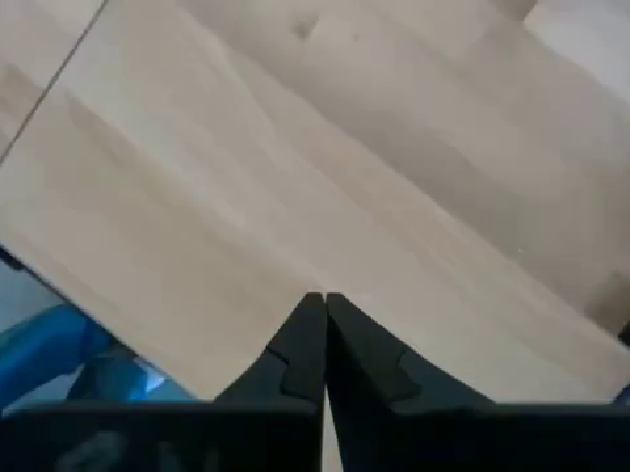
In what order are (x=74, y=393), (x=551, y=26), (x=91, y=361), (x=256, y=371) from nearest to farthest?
(x=256, y=371) → (x=551, y=26) → (x=74, y=393) → (x=91, y=361)

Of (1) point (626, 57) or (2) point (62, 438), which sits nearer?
(2) point (62, 438)

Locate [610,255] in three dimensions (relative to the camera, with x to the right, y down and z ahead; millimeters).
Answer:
(210, 14, 313)

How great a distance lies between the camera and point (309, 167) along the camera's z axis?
10.40 inches

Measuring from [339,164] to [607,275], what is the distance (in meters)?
0.213

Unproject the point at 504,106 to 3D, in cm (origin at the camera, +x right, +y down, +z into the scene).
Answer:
(13.2, -9.1, 30.3)

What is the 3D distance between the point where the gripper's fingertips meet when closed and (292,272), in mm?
163

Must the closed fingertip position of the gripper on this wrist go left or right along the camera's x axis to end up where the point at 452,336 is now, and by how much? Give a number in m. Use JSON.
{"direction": "right", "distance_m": 0.083}

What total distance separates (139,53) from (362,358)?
0.260 metres

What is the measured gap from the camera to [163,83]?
260 millimetres

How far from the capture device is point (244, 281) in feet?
0.894

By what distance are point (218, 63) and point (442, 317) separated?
0.699 feet

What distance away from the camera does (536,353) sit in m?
0.274

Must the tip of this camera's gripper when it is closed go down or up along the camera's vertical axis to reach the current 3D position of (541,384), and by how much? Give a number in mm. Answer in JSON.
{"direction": "down", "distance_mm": 77}

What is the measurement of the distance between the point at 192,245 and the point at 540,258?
24.6cm

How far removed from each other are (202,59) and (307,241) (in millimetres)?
132

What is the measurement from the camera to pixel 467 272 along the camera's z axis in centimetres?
26.9

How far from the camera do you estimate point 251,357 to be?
278 millimetres

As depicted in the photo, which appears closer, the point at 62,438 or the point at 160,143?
the point at 62,438

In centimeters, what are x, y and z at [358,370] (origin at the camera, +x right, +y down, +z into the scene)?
(0.8, 2.3, 7.5)

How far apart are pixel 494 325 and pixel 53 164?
30.4cm

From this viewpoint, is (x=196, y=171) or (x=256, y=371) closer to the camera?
(x=256, y=371)

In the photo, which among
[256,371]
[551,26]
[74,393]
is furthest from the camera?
[74,393]

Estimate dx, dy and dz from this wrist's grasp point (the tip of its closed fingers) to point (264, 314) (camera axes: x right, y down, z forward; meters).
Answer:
(-0.037, 0.033, 0.165)

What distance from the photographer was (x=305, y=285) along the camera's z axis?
0.892ft

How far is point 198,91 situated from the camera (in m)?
0.261

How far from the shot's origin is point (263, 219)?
26.8 cm
